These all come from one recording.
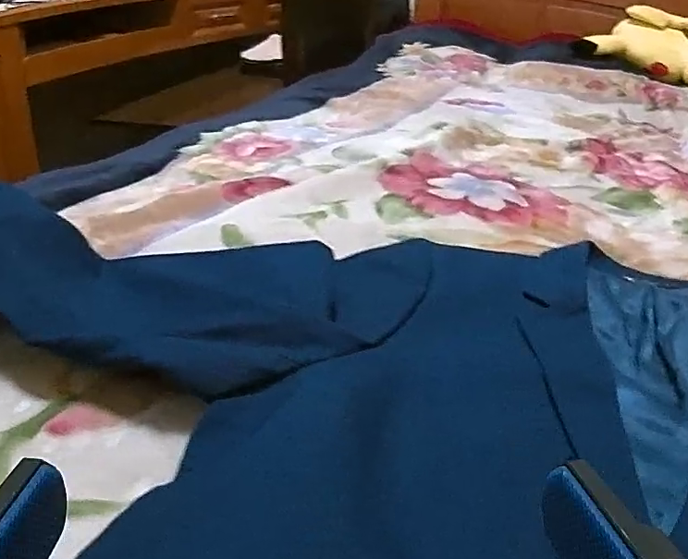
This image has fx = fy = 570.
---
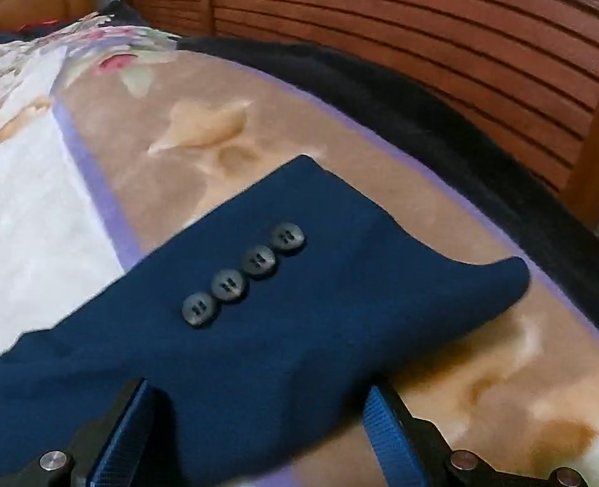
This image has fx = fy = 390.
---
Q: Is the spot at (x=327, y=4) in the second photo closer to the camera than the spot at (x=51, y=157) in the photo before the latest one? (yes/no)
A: Yes.
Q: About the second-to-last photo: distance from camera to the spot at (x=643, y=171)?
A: ~0.571 meters.
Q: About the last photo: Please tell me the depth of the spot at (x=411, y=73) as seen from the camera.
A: ~0.362 meters.
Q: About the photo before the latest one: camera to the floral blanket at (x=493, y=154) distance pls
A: ~0.570 meters.
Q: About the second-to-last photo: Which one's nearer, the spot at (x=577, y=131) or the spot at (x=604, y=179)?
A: The spot at (x=604, y=179).
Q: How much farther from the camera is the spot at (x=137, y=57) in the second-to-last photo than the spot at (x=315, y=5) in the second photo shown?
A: 0.981 meters.
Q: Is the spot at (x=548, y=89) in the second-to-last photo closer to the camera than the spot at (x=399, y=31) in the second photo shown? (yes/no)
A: No.
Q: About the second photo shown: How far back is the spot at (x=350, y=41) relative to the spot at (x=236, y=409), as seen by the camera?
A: ~0.307 meters.
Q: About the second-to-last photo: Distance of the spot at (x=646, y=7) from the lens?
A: ~1.228 meters.
